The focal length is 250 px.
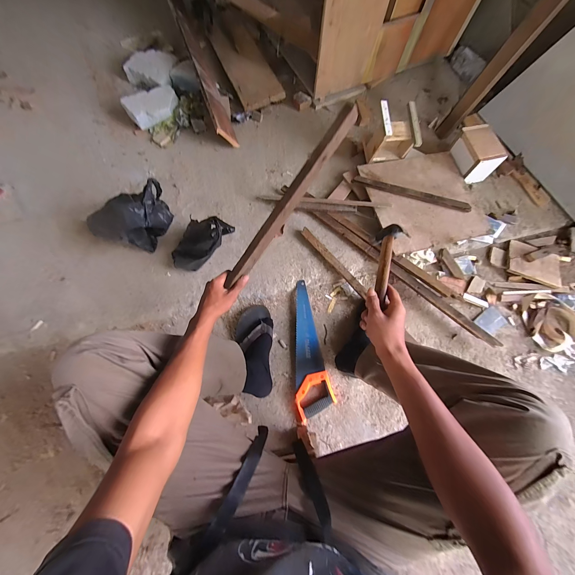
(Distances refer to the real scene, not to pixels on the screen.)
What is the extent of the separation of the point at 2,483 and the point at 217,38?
1846 mm

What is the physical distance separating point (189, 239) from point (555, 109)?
4.637 ft

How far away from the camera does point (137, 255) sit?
88.1cm

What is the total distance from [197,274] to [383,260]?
2.029ft

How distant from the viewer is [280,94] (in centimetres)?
106.7

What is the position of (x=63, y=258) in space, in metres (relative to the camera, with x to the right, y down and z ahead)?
(-0.798, -0.104, 0.883)

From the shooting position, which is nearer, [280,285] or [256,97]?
[280,285]

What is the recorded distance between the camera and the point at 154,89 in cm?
101.9

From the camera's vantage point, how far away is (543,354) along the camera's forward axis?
2.689 feet

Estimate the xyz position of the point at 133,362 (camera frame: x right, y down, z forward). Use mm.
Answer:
(-253, 123, 409)

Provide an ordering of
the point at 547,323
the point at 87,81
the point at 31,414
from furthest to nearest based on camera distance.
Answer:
1. the point at 87,81
2. the point at 547,323
3. the point at 31,414

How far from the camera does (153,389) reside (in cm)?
38.4

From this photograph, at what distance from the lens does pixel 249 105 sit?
104.0cm

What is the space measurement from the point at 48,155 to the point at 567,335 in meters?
2.023

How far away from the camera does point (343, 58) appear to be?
98.4cm

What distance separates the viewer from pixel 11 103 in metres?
1.086

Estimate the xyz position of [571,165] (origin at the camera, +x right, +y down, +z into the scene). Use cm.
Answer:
(104.9, -44.9, 91.7)

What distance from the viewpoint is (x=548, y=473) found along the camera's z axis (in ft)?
1.058

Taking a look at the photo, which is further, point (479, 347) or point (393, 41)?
point (393, 41)

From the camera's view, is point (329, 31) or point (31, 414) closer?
point (31, 414)

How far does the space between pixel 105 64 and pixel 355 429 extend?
1.859 meters

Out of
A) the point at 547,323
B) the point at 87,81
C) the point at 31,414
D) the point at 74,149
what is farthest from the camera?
the point at 87,81

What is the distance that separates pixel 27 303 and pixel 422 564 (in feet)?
4.667
